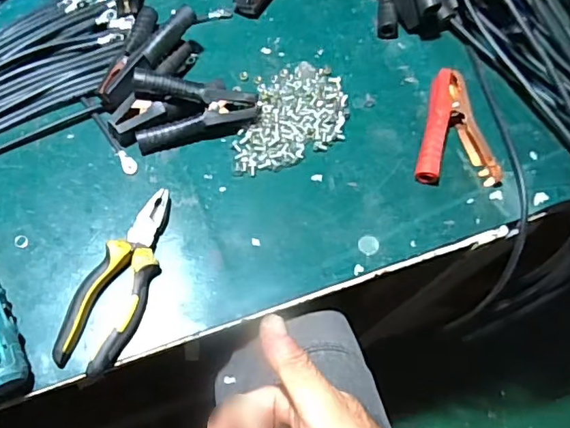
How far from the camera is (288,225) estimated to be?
552 mm

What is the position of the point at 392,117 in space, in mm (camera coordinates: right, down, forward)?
(115, -107, 630)

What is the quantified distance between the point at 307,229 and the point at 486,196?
0.196 m

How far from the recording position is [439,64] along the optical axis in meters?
0.674

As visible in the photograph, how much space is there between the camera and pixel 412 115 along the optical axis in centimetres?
63.5

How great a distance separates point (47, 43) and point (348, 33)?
371mm

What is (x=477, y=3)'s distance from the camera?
26.58 inches

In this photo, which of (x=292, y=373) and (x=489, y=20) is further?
(x=489, y=20)

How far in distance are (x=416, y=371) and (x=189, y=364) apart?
1.715ft

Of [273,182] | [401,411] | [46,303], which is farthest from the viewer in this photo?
[401,411]

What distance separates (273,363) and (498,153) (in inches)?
16.45

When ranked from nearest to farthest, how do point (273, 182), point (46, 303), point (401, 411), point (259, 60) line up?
point (46, 303) < point (273, 182) < point (259, 60) < point (401, 411)

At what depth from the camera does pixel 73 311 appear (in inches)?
18.02

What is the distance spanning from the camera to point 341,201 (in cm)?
57.3

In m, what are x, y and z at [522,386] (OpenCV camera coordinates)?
(0.529, 0.402, 1.281)

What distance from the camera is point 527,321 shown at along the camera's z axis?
1.296m

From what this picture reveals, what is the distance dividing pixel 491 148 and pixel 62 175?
0.476 meters

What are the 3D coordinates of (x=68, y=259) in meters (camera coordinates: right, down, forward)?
(-0.229, 0.047, 0.502)

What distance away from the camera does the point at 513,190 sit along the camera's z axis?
0.600m

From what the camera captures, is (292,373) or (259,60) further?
(259,60)

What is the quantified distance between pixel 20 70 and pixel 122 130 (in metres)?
0.168

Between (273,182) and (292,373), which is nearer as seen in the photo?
(292,373)

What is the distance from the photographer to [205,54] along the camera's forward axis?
0.633 meters
